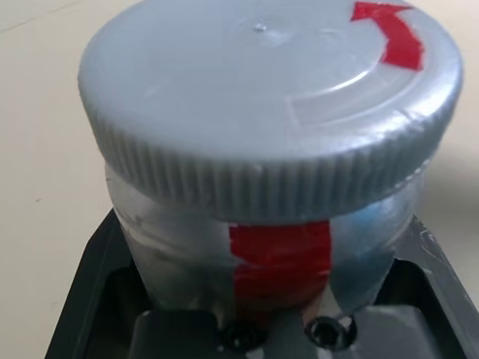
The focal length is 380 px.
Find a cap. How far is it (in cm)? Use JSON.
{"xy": [264, 98], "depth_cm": 5.6}
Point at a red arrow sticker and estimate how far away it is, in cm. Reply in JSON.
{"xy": [403, 48], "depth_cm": 6.3}
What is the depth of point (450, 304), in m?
0.070
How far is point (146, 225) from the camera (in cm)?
6.6
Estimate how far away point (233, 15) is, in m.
0.072
